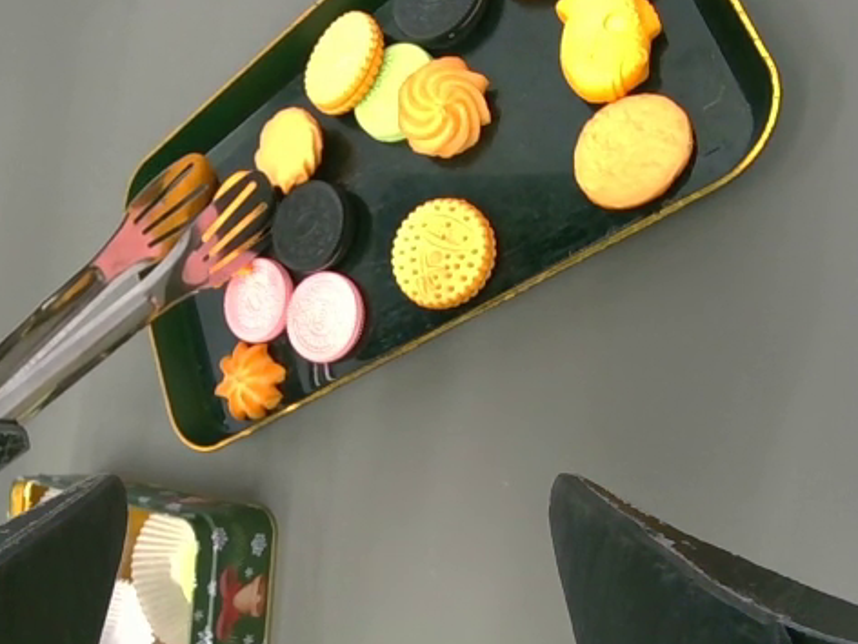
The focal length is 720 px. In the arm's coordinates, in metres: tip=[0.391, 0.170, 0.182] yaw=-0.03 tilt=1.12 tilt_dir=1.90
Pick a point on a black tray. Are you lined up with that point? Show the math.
Black tray: pixel (711, 60)
Going straight down, the gripper lands at: (579, 488)
Error right in the picture ≈ 0.058 m
Error up in the picture ≈ 0.156 m
Picture right, in the arm's axes = (cos(yaw), sin(yaw)) = (cos(-0.03), sin(-0.03)) = (1.000, -0.030)
Picture up, in the arm's axes = (-sin(yaw), cos(yaw)) = (0.030, 1.000)
Move = error right × picture right + error up × picture up = 0.058 × (1.000, -0.030) + 0.156 × (0.030, 1.000) = (0.063, 0.154) m
Target = tip + move = (0.391, 0.170) + (0.063, 0.154) = (0.454, 0.324) m
Distance to move = √(0.063² + 0.154²) = 0.166 m
Lined up (within 0.02 m)? 0.166 ≥ 0.02, so no
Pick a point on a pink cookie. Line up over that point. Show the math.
Pink cookie: pixel (324, 319)
Going straight down, the gripper lands at: (579, 488)
Error right in the picture ≈ -0.117 m
Error up in the picture ≈ 0.082 m
Picture right, in the arm's axes = (cos(yaw), sin(yaw)) = (cos(-0.03), sin(-0.03)) = (1.000, -0.030)
Picture up, in the arm's axes = (-sin(yaw), cos(yaw)) = (0.030, 1.000)
Move = error right × picture right + error up × picture up = -0.117 × (1.000, -0.030) + 0.082 × (0.030, 1.000) = (-0.115, 0.086) m
Target = tip + move = (0.391, 0.170) + (-0.115, 0.086) = (0.276, 0.256) m
Distance to move = √((-0.115)² + 0.086²) = 0.144 m
Lined up already (within 0.02 m)? 0.144 ≥ 0.02, so no
